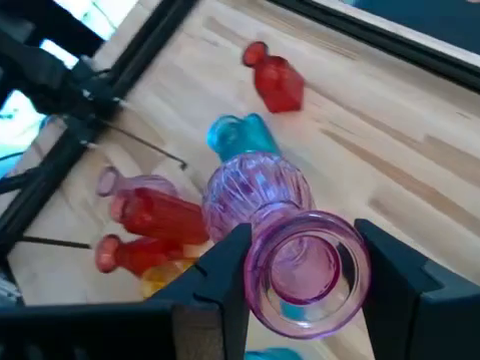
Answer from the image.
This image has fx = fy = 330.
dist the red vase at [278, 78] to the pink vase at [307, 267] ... 37.6 cm
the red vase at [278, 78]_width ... 5.8 cm
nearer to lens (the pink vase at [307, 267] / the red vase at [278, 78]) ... The pink vase
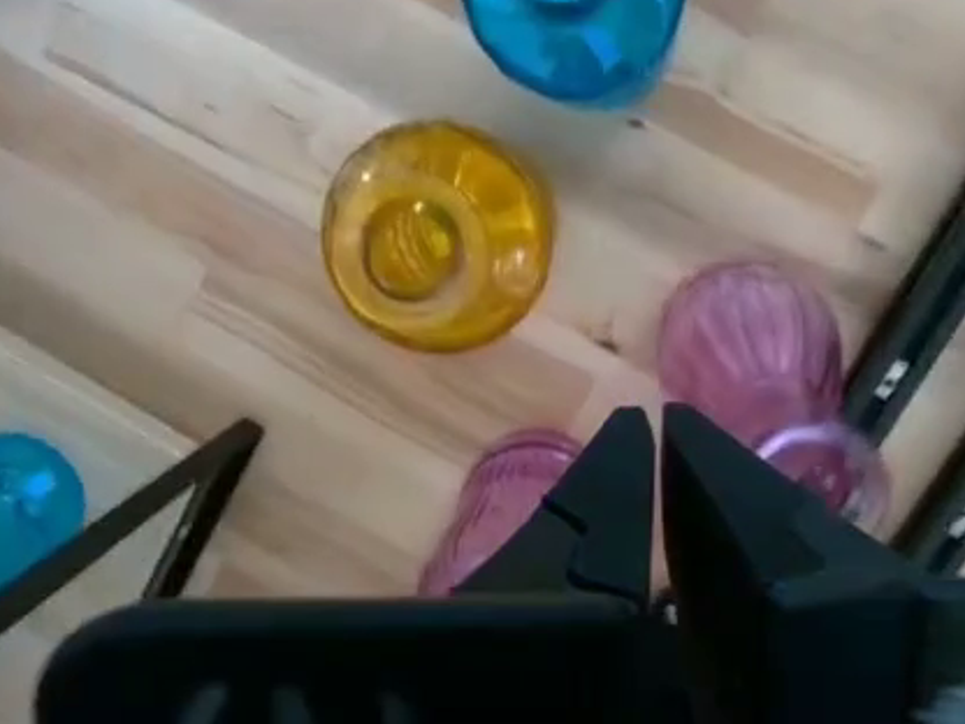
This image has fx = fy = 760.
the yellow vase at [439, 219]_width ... 6.7 cm
